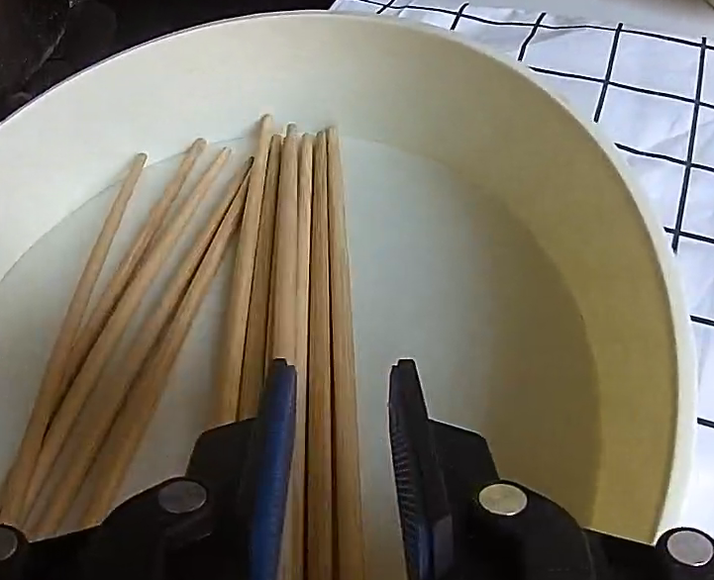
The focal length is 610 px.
depth from camera for the spot at (42,172)
Use millimetres.
About 250 mm.

The spot at (208,413) vs the spot at (561,576): is the first one farther from the camera?
Yes.

Is the spot at (317,436) further back in the scene than the spot at (440,149)?
No.

Depth to the spot at (253,455), please. Use millimetres.
About 91 mm.

what's the real distance the spot at (202,180) to the spot at (440,149)
Use millimetres.
About 102 mm.

